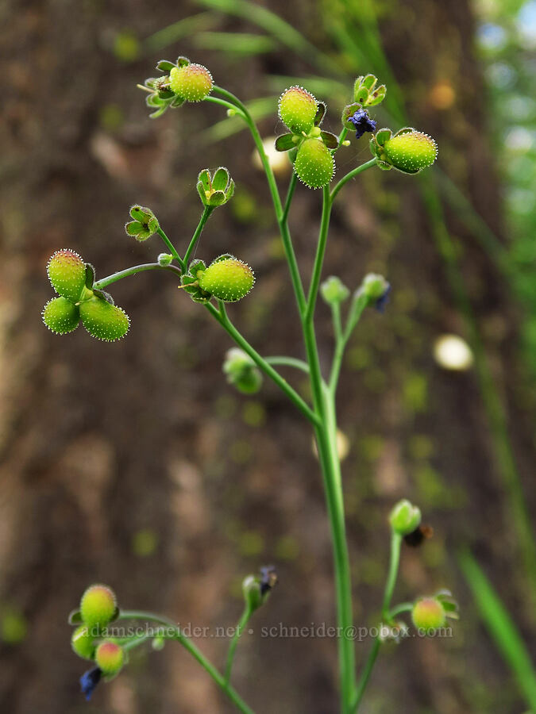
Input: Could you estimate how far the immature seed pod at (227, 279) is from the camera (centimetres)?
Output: 10.4
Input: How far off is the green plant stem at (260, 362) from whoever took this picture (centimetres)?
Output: 11.5
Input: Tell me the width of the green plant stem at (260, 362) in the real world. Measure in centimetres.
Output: 0.1
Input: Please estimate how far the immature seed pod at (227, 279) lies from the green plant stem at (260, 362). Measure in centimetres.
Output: 1.5
